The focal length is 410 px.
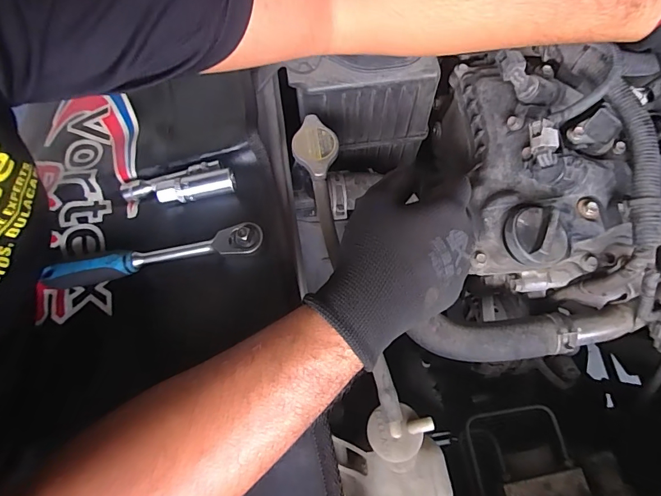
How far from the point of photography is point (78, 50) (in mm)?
209

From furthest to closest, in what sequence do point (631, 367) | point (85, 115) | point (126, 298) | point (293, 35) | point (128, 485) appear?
point (631, 367), point (85, 115), point (126, 298), point (293, 35), point (128, 485)

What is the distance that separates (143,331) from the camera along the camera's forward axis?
13.29 inches

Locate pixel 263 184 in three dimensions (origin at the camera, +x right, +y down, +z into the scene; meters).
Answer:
(-0.061, -0.057, 0.374)

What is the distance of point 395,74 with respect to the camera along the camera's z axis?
15.82 inches

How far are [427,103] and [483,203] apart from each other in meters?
0.129

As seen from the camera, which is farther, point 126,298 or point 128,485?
point 126,298

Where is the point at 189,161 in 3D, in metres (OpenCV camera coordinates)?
(-0.129, -0.079, 0.379)

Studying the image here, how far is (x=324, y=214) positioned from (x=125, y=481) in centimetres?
24.3

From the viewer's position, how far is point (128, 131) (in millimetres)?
415

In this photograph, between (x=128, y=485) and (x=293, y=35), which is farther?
(x=293, y=35)

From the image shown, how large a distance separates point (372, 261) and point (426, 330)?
0.614 feet

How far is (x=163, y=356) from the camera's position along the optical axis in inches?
12.78

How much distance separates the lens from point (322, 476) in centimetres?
26.6

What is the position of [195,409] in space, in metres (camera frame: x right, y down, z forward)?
(-0.076, 0.091, 0.233)

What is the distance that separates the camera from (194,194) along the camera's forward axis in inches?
14.39

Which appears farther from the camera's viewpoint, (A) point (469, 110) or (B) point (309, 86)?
(A) point (469, 110)

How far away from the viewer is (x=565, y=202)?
15.14 inches

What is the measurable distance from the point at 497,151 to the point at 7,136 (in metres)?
0.392

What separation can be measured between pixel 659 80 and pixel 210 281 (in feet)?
1.490

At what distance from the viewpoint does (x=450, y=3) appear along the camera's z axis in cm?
25.4

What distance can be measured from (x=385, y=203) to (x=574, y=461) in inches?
14.83

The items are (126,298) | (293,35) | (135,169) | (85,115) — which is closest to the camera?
(293,35)
